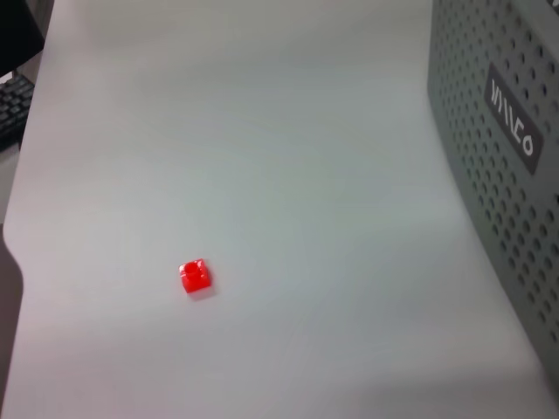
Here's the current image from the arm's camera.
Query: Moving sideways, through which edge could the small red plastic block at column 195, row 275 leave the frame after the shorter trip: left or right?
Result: Left
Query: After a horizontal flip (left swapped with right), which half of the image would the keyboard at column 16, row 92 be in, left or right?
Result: Right
